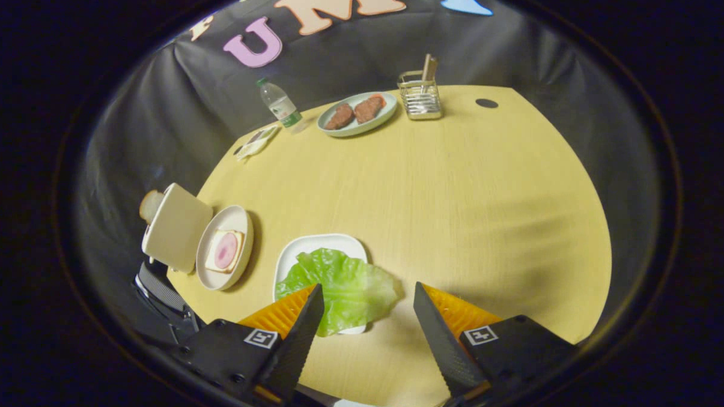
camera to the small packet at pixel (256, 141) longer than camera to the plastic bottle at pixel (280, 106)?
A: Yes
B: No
A
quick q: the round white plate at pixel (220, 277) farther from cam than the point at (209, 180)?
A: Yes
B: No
B
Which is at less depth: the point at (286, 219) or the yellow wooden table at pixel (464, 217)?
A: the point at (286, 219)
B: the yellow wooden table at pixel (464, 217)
B
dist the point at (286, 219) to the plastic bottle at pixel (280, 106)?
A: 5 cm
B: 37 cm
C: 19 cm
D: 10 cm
B
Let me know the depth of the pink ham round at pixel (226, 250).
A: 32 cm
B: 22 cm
A
